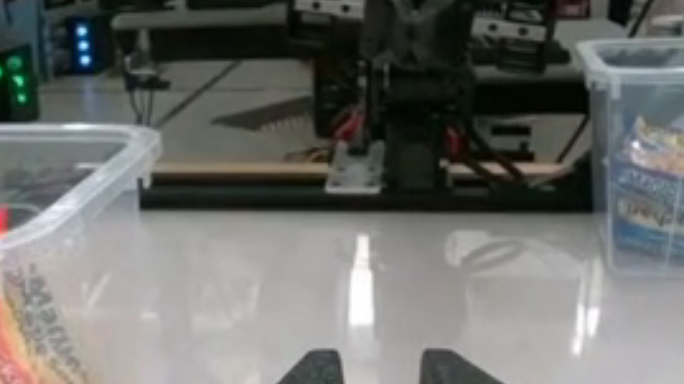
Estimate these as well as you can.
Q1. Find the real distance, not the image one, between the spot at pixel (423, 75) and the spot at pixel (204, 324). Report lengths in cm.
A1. 31.0 cm

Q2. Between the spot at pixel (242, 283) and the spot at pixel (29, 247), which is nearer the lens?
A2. The spot at pixel (29, 247)

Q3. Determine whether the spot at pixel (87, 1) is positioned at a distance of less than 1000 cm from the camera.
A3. Yep

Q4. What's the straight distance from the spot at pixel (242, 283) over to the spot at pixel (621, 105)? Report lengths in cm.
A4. 29.3 cm

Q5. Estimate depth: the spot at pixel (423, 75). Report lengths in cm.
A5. 72.9 cm

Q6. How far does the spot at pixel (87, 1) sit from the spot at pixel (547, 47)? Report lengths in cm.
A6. 544.4 cm

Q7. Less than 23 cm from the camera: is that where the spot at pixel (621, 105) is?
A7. Nope

